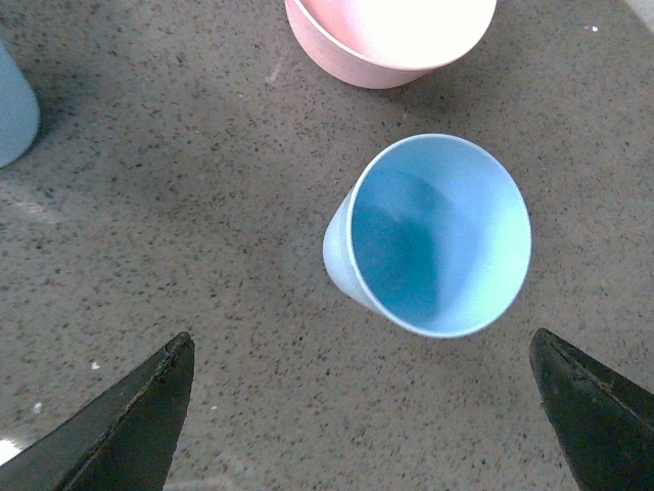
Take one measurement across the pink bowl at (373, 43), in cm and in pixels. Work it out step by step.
True span ≈ 9.2 cm
Edge pixels: (300, 44), (475, 44)
Apparent span = 475 − 300 = 175 px
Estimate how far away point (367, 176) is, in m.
0.15
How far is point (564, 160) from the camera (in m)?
0.28
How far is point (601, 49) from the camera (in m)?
0.30
